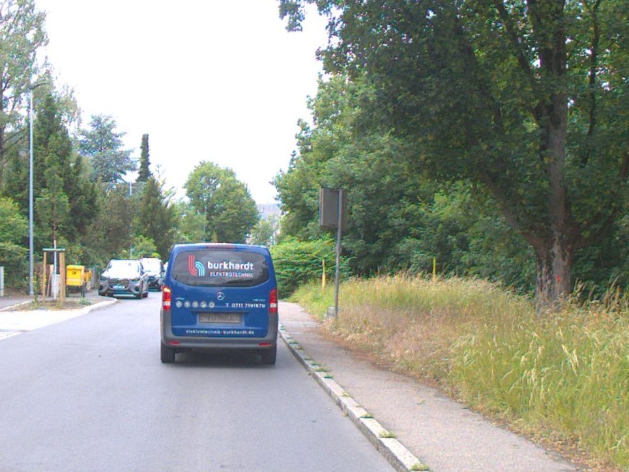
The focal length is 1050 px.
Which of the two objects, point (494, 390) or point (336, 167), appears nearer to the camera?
point (494, 390)

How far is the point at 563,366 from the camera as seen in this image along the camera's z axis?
10.4 metres

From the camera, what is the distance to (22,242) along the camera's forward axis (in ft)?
147

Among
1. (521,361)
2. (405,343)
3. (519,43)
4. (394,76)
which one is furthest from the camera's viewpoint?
(394,76)

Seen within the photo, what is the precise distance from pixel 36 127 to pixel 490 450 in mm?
43283

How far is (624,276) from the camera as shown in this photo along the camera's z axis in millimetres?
33124

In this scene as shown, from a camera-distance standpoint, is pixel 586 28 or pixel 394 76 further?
pixel 586 28

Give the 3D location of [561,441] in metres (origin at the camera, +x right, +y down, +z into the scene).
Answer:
(2.13, 1.70, 9.26)

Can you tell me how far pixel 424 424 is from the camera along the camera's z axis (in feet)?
32.6

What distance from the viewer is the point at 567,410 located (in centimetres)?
944

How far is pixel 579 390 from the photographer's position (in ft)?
32.1

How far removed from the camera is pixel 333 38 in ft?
84.1

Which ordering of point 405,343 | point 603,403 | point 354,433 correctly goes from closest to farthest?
point 603,403 < point 354,433 < point 405,343

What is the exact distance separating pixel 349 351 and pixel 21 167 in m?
29.7

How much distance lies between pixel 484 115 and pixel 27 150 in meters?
29.1

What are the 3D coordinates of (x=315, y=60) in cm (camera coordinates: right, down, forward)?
(1, -400, 2541)

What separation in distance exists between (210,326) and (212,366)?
81cm

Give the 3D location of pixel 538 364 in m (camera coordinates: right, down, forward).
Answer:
(2.27, 1.25, 10.90)

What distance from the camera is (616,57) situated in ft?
75.5

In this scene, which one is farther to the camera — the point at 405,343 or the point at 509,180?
the point at 509,180

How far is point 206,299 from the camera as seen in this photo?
1568 centimetres

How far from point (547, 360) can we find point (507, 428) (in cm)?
96

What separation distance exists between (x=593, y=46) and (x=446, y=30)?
4.37 metres
